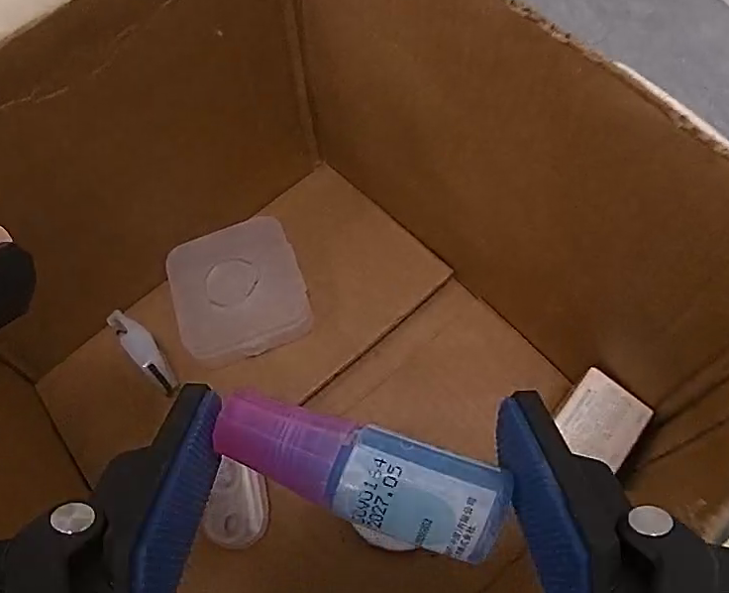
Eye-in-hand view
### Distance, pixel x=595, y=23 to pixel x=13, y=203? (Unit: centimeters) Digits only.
113.9

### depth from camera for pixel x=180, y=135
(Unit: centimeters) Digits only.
32.0

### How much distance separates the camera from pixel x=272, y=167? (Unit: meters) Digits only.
0.397

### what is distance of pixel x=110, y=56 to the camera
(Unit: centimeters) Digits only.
25.1

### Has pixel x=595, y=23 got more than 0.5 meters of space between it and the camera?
yes

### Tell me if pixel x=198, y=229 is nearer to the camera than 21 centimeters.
no

